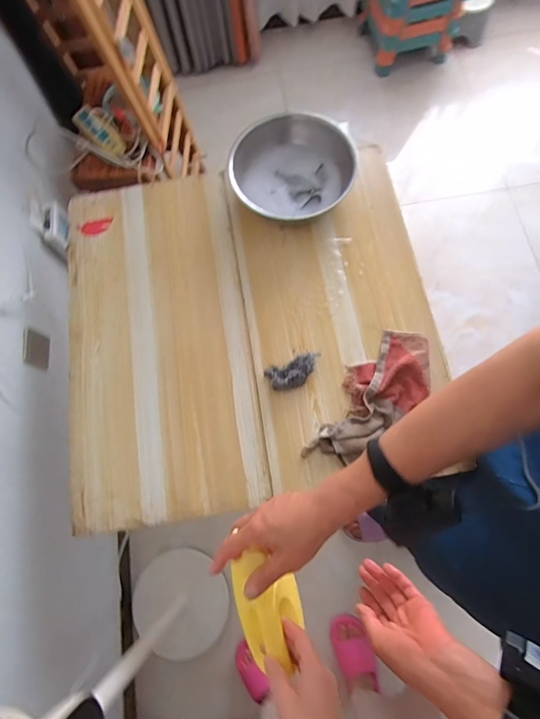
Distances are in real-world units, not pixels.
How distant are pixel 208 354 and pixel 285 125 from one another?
0.569 metres

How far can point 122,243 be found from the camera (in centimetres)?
87.5

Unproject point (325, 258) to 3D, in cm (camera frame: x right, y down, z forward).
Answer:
(12.5, -22.9, 85.7)

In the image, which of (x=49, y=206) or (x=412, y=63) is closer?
(x=49, y=206)

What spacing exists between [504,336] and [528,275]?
25.0 cm

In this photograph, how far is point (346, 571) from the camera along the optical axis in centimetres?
106.5

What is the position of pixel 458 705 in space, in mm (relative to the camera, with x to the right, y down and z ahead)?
(170, 311, 339)

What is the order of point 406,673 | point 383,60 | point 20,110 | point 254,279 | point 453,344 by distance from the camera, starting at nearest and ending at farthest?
point 406,673, point 254,279, point 20,110, point 453,344, point 383,60

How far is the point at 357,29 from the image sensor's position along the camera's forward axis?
1739mm

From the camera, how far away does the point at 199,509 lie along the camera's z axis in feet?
2.382

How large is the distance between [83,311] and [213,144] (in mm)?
1213

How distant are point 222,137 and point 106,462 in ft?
5.052

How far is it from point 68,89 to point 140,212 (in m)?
0.613

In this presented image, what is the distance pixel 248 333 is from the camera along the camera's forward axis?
81.9 centimetres

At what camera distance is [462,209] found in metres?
1.415

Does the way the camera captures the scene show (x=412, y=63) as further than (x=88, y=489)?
Yes

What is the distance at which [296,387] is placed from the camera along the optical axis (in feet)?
2.526

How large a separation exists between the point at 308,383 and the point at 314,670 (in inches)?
18.84

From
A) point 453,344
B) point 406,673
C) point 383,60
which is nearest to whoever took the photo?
point 406,673

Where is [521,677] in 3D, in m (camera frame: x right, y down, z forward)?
(0.208, 0.265, 0.313)

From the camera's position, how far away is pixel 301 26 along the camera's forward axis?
1797 mm

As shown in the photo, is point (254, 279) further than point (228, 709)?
No

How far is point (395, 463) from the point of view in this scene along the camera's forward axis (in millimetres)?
333
